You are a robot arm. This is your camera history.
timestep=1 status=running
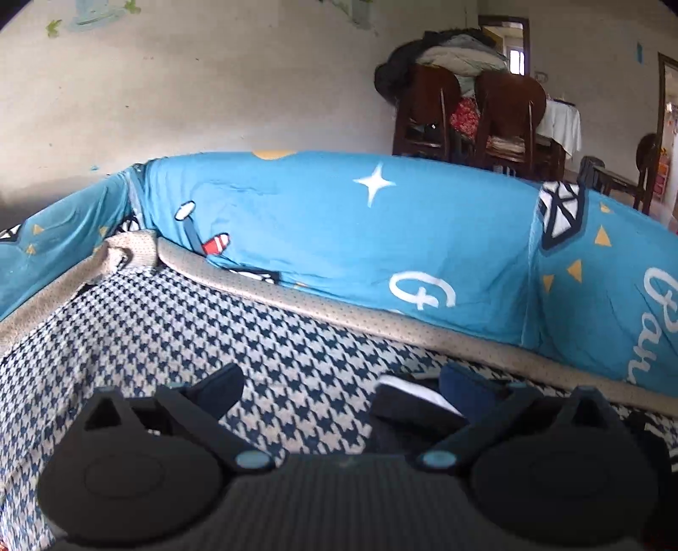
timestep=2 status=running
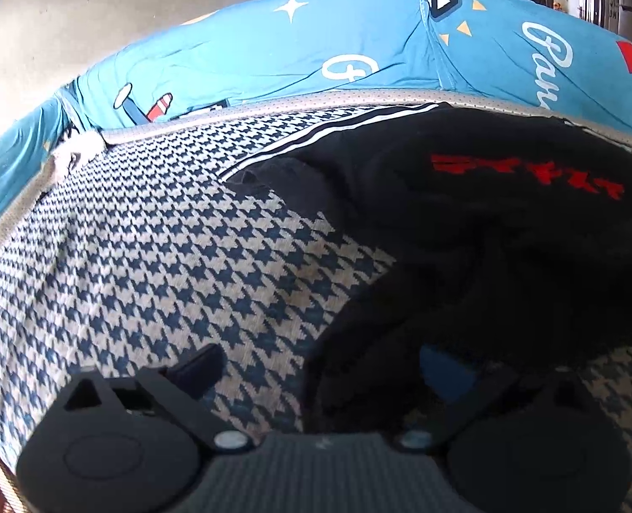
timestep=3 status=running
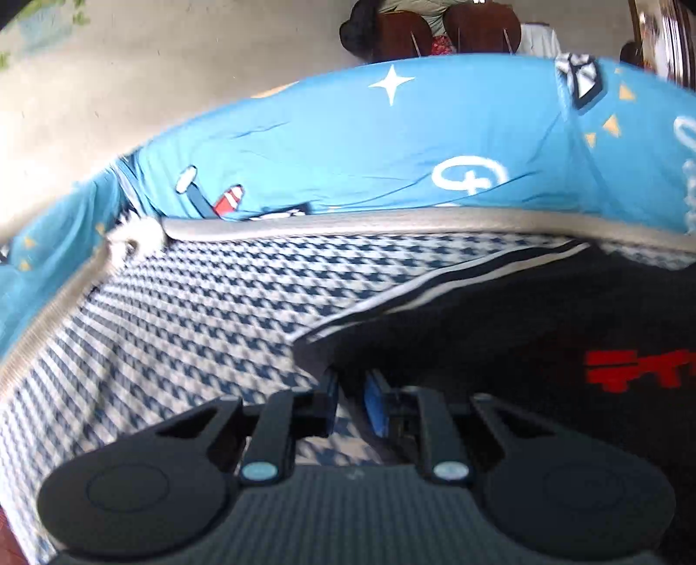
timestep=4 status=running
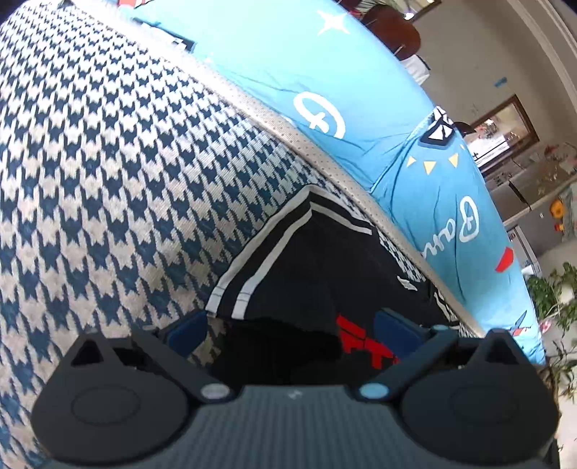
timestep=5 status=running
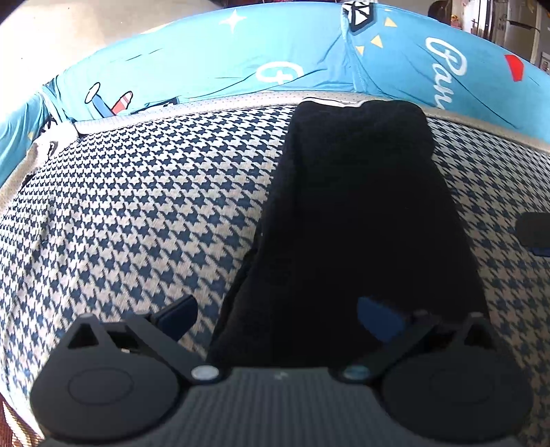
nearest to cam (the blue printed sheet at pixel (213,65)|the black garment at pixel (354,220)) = black garment
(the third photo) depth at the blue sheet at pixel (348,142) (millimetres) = 332
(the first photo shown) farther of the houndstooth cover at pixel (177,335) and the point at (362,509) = houndstooth cover at pixel (177,335)
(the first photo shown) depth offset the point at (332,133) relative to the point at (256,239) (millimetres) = 877
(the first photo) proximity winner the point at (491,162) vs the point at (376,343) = point at (376,343)
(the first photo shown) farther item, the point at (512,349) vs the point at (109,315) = point at (109,315)
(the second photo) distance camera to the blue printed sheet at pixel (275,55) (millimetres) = 381
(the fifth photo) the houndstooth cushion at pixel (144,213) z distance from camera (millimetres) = 243
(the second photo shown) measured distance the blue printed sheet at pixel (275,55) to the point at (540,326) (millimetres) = 446
